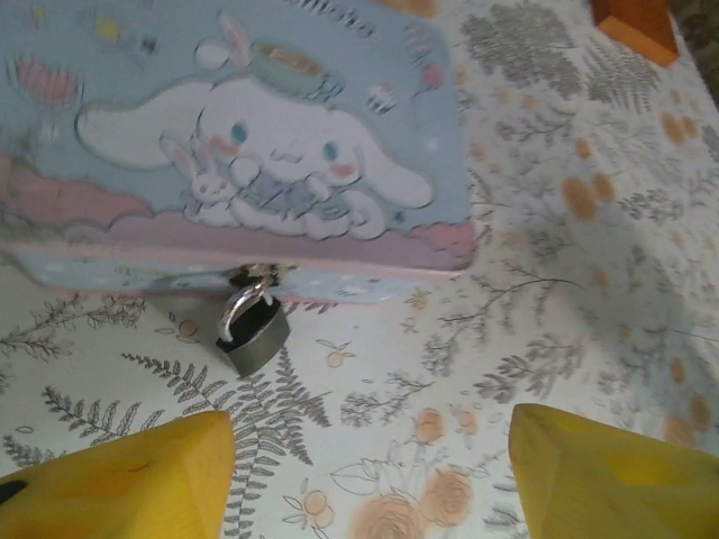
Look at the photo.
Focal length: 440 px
From the viewpoint of this photo, the tiny dark padlock at column 253, row 330 is 18 cm away.
Of the point at column 620, row 441 and the pastel cartoon tin box at column 271, row 147, the shallower in depth is the point at column 620, row 441.
The z-distance from the camera to the point at column 421, row 33 is 21 cm.
The nearer to the camera, of the point at column 372, row 125 and the point at column 245, row 197, is the point at column 245, row 197.
The 3D distance between the tiny dark padlock at column 253, row 330 and the pastel cartoon tin box at column 271, row 147 comes to 8 cm.
The point at column 282, row 49 has a depth from the camera of 17 cm.
The point at column 45, row 447 is at a depth of 16 cm.
Relative to the camera, the point at column 462, row 234 sits at a depth of 19 cm.
